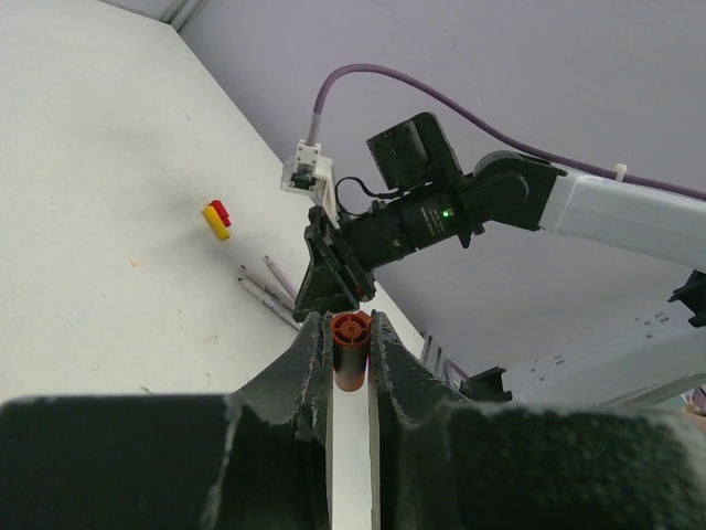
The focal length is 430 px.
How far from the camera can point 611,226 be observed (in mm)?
378

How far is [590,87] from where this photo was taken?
614 millimetres

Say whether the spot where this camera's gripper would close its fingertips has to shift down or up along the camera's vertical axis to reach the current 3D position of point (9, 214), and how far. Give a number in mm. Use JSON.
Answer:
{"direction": "up", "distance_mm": 58}

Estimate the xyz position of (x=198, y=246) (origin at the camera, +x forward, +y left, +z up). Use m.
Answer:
(0.451, 0.162, 0.024)

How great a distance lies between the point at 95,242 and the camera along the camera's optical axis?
0.36 meters

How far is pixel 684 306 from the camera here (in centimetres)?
41.0

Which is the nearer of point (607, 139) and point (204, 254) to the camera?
point (204, 254)

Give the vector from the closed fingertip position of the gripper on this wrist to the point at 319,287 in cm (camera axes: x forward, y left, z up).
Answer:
(30.3, 3.6, -0.1)

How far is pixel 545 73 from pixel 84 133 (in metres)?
0.60

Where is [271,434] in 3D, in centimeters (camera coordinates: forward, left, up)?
(4.3, 0.8, -1.7)

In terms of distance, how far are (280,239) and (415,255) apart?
28.0 centimetres

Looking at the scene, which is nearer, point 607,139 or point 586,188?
point 586,188

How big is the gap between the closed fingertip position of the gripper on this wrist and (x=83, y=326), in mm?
250

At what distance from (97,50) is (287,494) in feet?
2.06

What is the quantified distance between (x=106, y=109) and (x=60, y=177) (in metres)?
0.14

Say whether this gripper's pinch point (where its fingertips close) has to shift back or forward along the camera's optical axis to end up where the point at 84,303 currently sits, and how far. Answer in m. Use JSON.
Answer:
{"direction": "forward", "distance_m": 0.168}

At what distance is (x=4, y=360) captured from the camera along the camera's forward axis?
25.7cm

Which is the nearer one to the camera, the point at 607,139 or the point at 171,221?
the point at 171,221

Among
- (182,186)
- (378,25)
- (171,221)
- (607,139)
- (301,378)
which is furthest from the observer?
(378,25)

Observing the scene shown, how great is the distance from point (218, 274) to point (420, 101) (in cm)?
44.6

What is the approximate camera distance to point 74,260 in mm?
332

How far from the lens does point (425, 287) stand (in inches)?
31.16

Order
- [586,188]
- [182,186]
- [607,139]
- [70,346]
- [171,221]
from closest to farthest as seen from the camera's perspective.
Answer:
[70,346] < [586,188] < [171,221] < [182,186] < [607,139]

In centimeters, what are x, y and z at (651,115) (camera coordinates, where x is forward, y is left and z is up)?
(60.0, -41.8, 21.6)

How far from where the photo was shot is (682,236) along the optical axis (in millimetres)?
370

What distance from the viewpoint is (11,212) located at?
314mm

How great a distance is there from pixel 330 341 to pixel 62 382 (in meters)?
0.25
